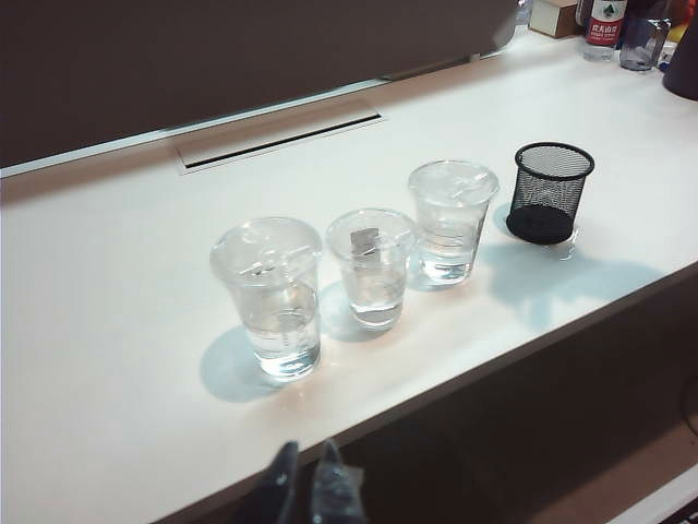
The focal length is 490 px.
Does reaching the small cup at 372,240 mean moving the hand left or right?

right

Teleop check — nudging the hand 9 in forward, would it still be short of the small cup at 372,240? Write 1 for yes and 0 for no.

1

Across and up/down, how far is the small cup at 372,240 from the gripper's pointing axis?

0.8 in right and 5.5 in down

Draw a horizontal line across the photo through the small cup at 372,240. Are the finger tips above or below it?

below

